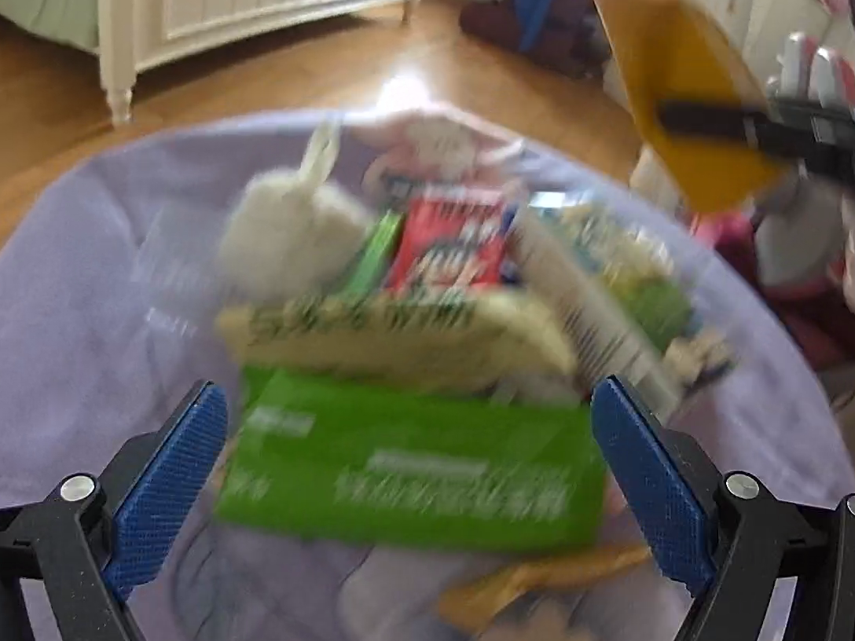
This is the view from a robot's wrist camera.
Question: If a scanner swept across the photo starting from its right edge, which would it reach first, the red packet seen at (448, 246) or the pouch?
Answer: the pouch

Question: Pushing the white fluffy toy away from the red packet seen at (448, 246): left or right, camera view?
Answer: left

Question: When a scanner sweeps this picture from top to bottom, does it reach the green packet seen at (409, 465) later than the white fluffy toy?
Answer: yes

Question: A tight bounding box around the pouch must grow to also include the green packet seen at (409, 465). Which side edge has to be pushed outward, the left or right one?
Answer: left

Question: After a pan to centre the white fluffy toy that goes twice as far as needed, on which side of centre does the white fluffy toy end up, left or right?
Answer: right

